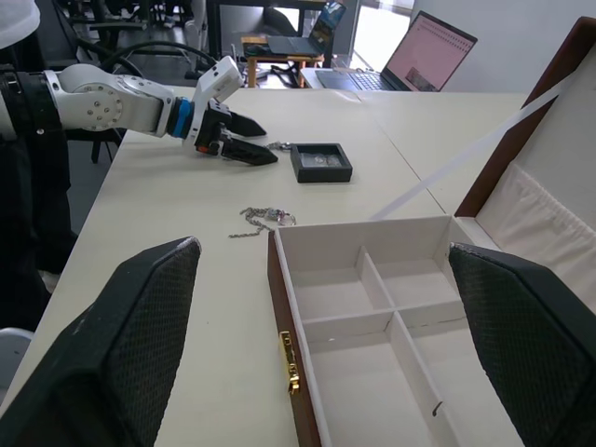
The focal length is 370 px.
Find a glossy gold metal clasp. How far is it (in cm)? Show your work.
Pixel: (286, 346)
Endpoints: (283, 332), (295, 392)
Span in the image = √((295 - 283)² + (392 - 332)²) = 61 px
Physical span ≈ 3.6 cm
Depth = focal length · physical span / span in the image = 370 · 3.6 / 61 = 21.8 cm
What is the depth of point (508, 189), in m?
0.30
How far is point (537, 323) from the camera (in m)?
0.07
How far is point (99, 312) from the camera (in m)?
0.06
